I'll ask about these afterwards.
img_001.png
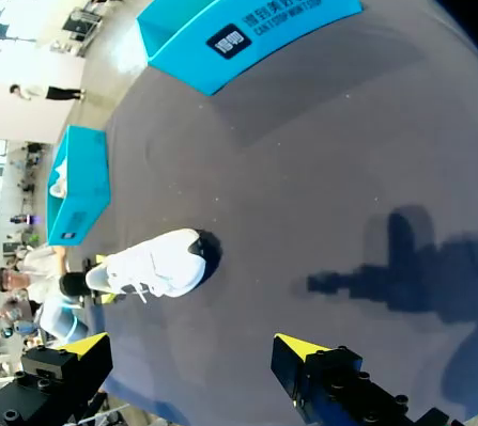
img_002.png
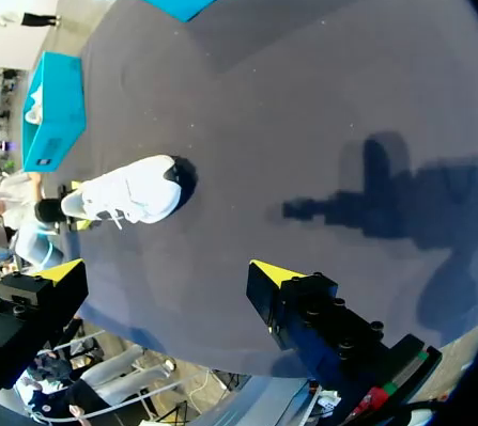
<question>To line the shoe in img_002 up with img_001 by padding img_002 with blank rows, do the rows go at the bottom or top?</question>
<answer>top</answer>
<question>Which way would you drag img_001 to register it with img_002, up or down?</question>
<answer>up</answer>
